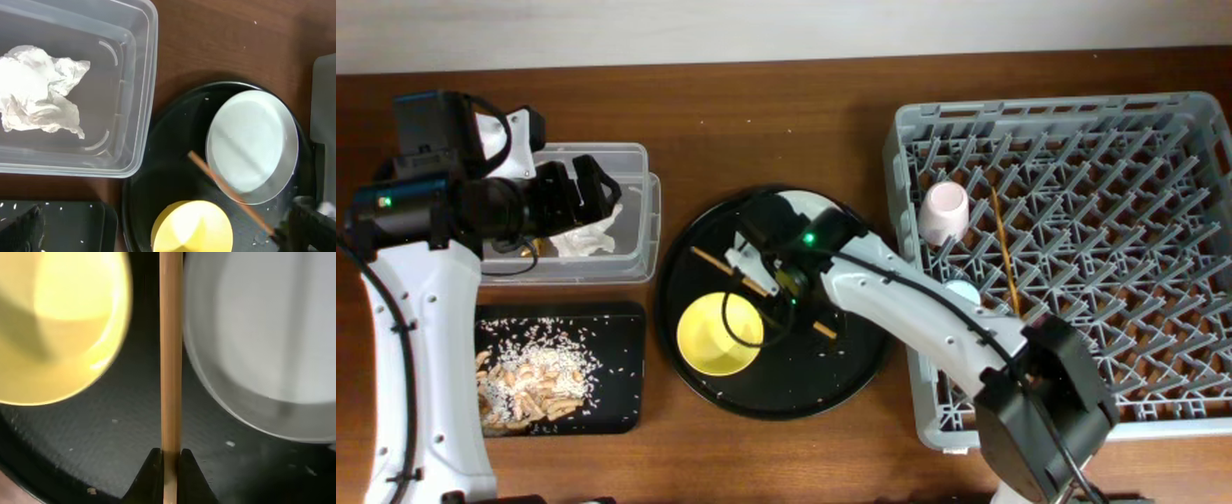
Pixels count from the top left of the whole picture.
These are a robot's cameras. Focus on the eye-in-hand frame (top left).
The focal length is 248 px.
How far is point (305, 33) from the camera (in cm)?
49.0
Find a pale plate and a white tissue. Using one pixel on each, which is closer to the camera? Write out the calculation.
Pale plate: at (251, 144), depth ≈ 42.4 cm
White tissue: at (34, 91), depth ≈ 27.1 cm
Comparison: 27.1 < 42.4
Closer: white tissue
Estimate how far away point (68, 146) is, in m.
0.316
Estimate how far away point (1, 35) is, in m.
0.291
